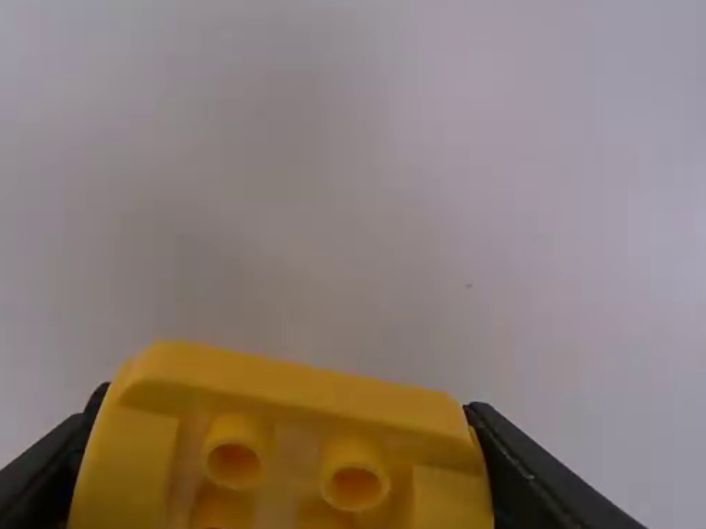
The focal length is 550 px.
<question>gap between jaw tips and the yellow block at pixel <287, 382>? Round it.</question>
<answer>2 centimeters.</answer>
